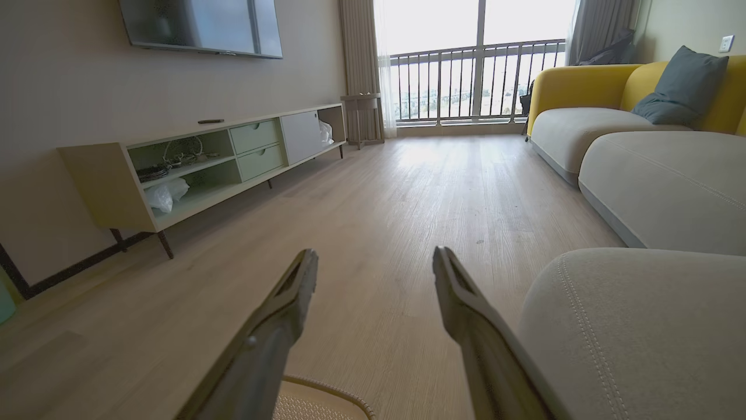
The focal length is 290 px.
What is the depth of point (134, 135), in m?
1.367
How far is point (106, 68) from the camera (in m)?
1.239
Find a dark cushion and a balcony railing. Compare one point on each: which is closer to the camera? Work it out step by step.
Dark cushion: pixel (677, 104), depth ≈ 130.5 cm
Balcony railing: pixel (457, 83), depth ≈ 347.1 cm
Compare the depths: 130.5 < 347.1
Answer: dark cushion
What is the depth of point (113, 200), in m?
1.145
